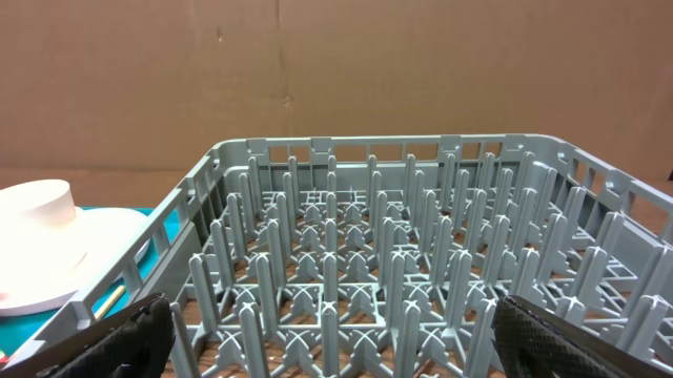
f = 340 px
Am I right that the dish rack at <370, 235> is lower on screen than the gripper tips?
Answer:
no
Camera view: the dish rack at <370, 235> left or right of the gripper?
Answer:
right
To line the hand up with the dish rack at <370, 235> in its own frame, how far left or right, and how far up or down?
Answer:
1.7 inches to the right, 6.4 inches down
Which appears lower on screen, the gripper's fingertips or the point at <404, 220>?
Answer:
the gripper's fingertips
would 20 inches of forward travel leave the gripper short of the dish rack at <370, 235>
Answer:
no
